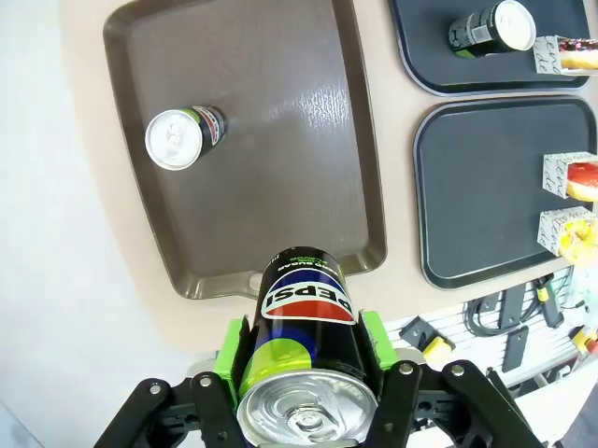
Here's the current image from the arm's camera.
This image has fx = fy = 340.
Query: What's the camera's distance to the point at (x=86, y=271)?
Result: About 47.6 cm.
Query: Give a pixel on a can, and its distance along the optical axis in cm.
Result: (x=303, y=327), 12.0 cm
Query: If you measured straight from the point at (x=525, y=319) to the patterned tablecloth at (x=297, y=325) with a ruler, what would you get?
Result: I can't spot any patterned tablecloth.
